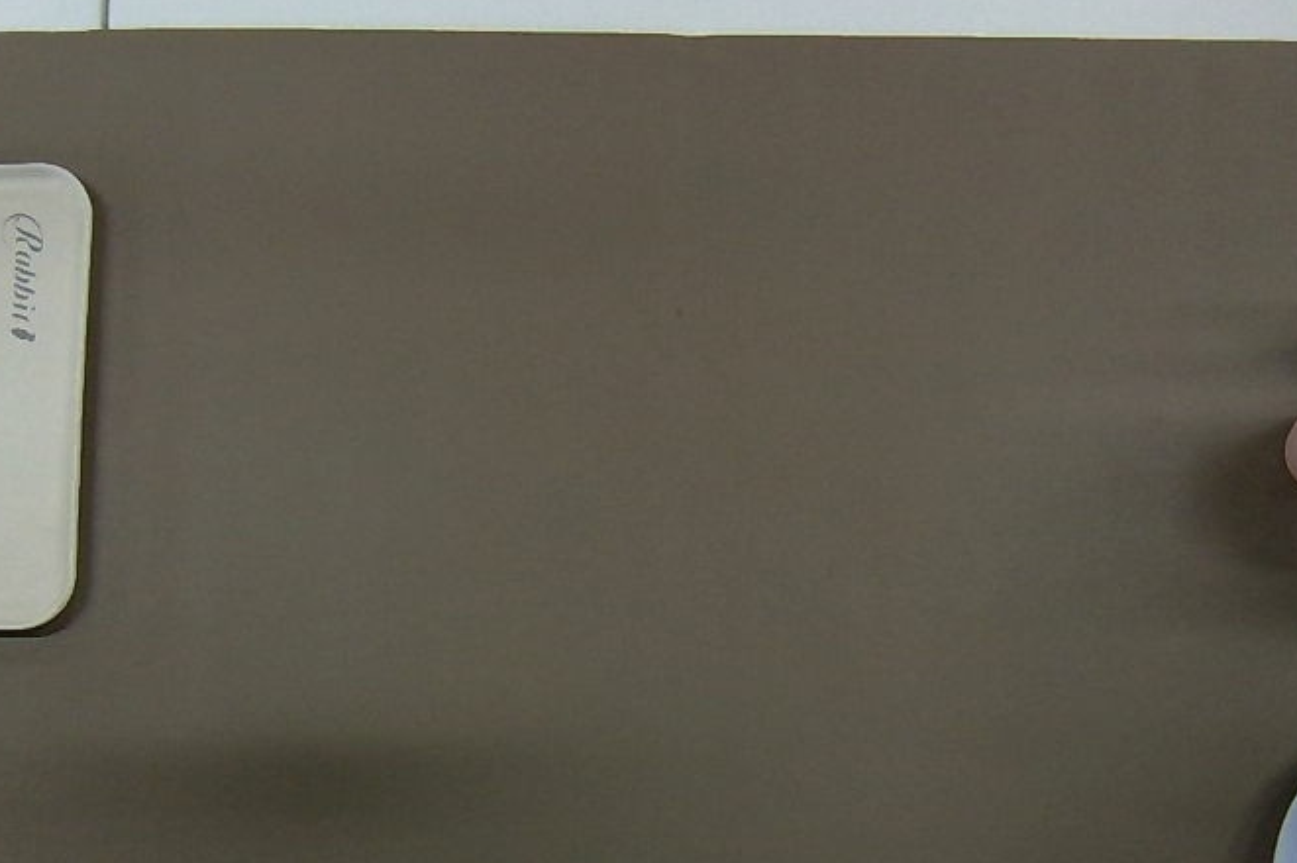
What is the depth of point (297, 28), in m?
0.90
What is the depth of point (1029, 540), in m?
0.87
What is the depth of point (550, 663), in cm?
85.5
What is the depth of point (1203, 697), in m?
0.85
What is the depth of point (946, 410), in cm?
87.6
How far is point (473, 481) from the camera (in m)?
0.87
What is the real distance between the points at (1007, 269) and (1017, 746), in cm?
31.2
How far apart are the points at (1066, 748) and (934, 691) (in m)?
0.09
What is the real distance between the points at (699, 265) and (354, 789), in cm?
40.6
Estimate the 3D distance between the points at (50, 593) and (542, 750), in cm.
32.5
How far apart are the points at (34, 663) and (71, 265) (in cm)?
25.9
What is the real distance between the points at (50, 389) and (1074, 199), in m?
0.68
